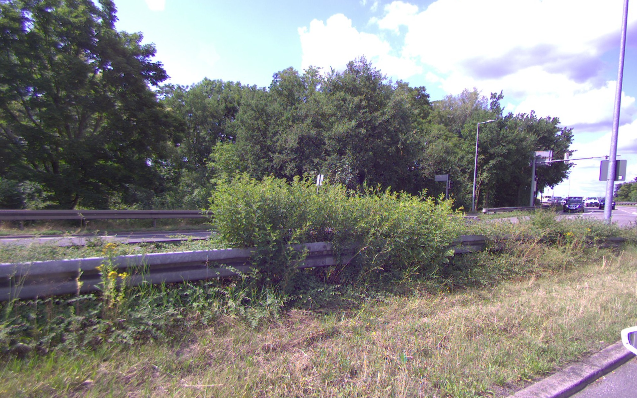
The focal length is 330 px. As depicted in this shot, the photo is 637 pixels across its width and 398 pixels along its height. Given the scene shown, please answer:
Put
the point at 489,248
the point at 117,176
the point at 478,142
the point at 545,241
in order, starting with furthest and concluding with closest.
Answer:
1. the point at 478,142
2. the point at 117,176
3. the point at 545,241
4. the point at 489,248

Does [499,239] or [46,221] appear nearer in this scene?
[499,239]

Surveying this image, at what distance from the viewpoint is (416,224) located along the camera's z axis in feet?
14.7

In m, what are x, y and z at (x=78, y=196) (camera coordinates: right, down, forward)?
(-10.13, -0.21, 13.67)

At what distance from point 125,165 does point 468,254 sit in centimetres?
1531

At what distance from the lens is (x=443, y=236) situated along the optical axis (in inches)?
186

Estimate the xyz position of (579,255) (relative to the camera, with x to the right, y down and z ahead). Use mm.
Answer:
(5363, 1088, 6789)

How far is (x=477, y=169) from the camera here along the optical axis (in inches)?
1408

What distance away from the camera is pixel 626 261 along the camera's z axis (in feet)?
23.7

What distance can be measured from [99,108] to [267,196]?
43.2 ft

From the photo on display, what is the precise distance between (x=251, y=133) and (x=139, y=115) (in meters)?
13.0

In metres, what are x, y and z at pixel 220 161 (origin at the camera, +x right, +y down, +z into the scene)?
(-8.55, -3.29, 27.85)

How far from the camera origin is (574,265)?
6199 mm

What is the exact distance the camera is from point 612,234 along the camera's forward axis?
31.1ft

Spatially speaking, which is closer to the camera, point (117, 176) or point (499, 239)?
point (499, 239)

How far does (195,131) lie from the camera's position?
3989cm

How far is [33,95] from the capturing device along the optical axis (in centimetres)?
1272

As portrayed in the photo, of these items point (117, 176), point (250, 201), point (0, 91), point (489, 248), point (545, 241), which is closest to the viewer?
point (250, 201)

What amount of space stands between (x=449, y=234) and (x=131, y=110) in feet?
44.2

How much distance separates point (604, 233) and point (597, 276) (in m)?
4.48

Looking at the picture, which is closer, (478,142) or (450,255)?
(450,255)

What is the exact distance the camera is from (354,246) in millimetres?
4372

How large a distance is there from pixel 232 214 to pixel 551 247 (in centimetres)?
586
